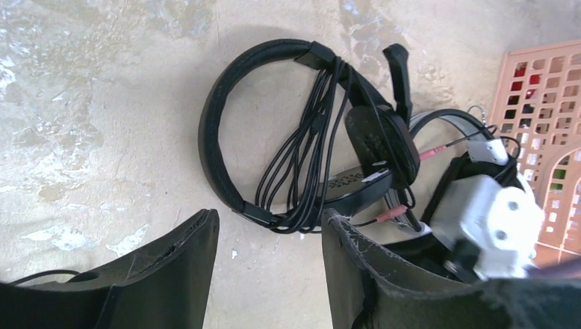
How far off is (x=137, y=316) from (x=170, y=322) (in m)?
0.022

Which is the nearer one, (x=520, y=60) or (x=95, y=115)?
(x=95, y=115)

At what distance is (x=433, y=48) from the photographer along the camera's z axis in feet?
1.284

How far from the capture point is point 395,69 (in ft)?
0.827

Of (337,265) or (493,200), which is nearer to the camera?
(337,265)

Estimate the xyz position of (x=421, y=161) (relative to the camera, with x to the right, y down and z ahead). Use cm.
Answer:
(16.3, -0.4, 40.2)

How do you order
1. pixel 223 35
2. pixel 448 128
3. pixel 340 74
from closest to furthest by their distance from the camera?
pixel 223 35
pixel 340 74
pixel 448 128

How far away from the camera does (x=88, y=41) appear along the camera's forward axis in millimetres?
213

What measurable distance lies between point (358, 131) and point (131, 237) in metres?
0.213

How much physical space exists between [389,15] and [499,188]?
0.246 metres

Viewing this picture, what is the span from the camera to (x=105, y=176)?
0.226 meters

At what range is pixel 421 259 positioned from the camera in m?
0.244

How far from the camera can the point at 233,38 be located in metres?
0.264

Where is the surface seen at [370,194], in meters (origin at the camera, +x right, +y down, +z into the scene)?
(0.068, 0.025, 0.272)

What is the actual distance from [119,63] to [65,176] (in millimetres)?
87

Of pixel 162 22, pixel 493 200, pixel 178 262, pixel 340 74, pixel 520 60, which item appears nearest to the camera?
pixel 178 262

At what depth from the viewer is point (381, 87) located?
354 millimetres

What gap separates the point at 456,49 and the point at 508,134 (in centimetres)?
14.0

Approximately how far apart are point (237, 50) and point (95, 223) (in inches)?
6.78

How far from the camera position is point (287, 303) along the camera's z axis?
320 mm

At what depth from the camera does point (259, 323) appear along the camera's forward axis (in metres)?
0.306

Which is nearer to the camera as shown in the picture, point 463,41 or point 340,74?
point 340,74

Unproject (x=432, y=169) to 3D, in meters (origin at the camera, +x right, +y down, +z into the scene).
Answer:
(0.181, 0.006, 0.413)
